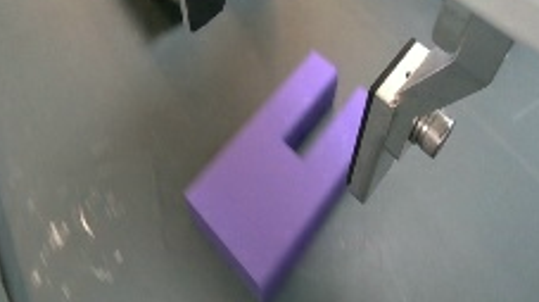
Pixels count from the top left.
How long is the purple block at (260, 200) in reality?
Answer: 10.1 centimetres.
